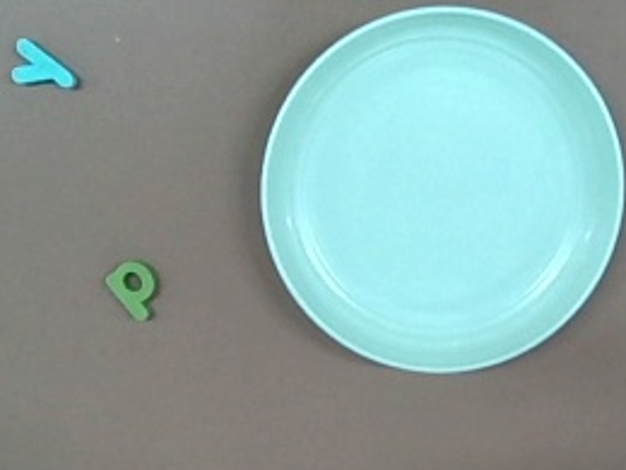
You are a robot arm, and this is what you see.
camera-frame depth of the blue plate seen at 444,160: 52.3 centimetres
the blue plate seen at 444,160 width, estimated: 19.7 centimetres
